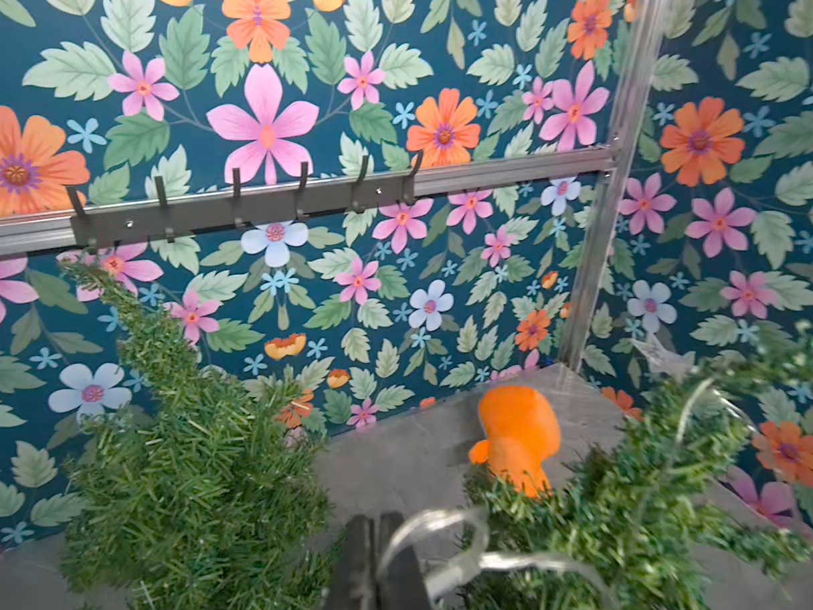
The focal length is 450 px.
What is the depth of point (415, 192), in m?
0.625
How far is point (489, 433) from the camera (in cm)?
68.4
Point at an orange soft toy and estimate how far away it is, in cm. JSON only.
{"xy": [520, 424], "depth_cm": 66.8}
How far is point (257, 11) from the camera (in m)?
0.476
